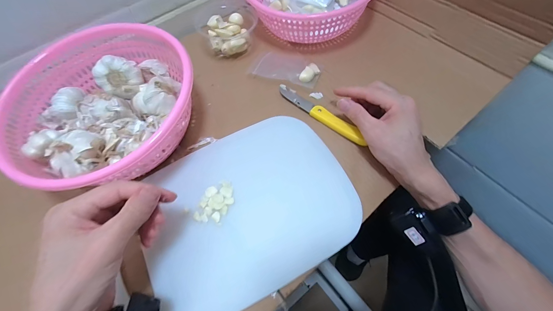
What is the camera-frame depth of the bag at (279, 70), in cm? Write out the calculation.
Edge pixels: (256, 61), (319, 76)
Real size across the line of sight ~ 11.5 cm
Size in the image = sqrt((319 - 256)**2 + (76 - 61)**2) = 65 px
Focal length ~ 250 px
Distance = focal length * real size / size in the image = 250 * 11.5 / 65 = 44.2 cm
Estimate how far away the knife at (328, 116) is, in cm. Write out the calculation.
Edge pixels: (279, 88), (365, 141)
Real size across the line of sight ~ 15.8 cm
Size in the image = sqrt((365 - 279)**2 + (141 - 88)**2) = 101 px
Distance = focal length * real size / size in the image = 250 * 15.8 / 101 = 39.1 cm
